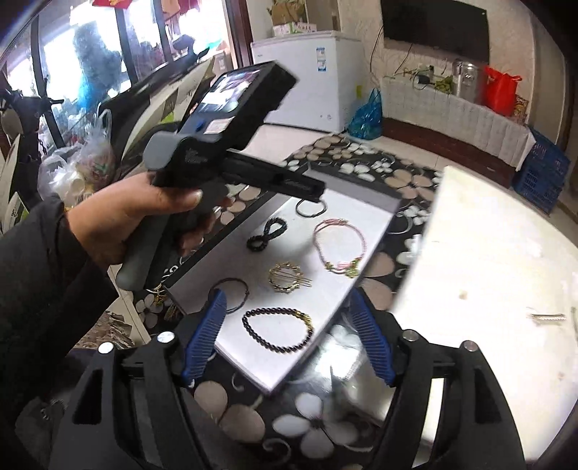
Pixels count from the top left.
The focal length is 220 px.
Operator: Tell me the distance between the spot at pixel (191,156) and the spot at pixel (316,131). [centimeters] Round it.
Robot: Estimated: 177 centimeters.
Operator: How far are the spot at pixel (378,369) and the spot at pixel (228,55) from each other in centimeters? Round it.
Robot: About 239 centimeters, straight-line.
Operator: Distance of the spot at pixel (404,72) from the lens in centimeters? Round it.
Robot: 125 centimeters, roughly.
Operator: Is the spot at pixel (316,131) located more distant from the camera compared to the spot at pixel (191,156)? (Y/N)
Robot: Y
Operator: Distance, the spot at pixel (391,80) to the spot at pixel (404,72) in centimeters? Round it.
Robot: I'd say 41 centimeters.
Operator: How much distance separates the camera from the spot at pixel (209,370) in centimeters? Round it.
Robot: Its depth is about 19 centimeters.
